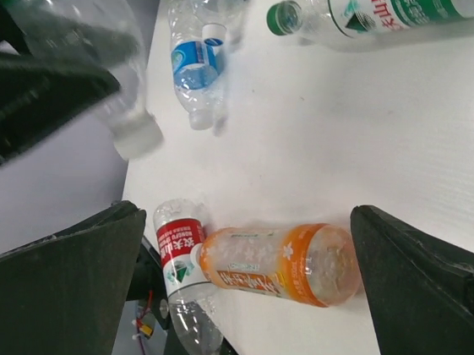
Q1. If tape were laid horizontally from the left edge of the picture, which would it reach using less tape, the red-labelled bottle at [179, 257] or the orange bottle at [282, 264]?
A1. the red-labelled bottle

Q2. Scanning the photo from right to left, which object comes up first: the orange bottle at [282, 264] or the red-labelled bottle at [179, 257]?
A2. the orange bottle

Q3. If the orange bottle at [282, 264] and the red-labelled bottle at [179, 257] swapped places, would the orange bottle at [282, 264] look bigger to the camera afterward?
A3. no

